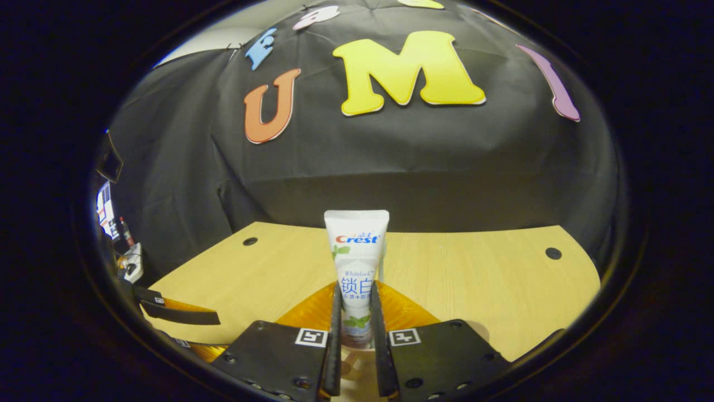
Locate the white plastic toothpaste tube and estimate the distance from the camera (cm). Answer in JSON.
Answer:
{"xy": [356, 268], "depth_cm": 11.3}

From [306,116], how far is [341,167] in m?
0.225

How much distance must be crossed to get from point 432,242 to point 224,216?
93.3 cm

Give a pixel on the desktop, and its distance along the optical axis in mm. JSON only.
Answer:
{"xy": [491, 285], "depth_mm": 229}

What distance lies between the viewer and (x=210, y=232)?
25.06 inches

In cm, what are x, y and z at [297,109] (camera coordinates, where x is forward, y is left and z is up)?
(48.1, 19.9, 35.8)

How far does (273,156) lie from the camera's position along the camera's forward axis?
56.4cm

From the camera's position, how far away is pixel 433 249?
1.244 feet

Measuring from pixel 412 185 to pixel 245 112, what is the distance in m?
0.773

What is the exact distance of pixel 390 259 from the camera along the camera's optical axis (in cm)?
37.5

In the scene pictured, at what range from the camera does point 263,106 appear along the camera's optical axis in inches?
20.84

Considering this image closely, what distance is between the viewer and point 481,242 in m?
0.356

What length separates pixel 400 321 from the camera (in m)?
0.077

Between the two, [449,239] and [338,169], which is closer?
[449,239]

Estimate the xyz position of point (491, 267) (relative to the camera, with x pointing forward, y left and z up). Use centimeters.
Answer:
(26.9, -26.7, -13.8)

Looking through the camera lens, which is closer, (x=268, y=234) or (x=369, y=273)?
(x=369, y=273)

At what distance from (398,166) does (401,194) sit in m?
0.079

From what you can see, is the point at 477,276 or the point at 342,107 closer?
the point at 477,276

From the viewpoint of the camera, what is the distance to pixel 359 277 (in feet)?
0.370
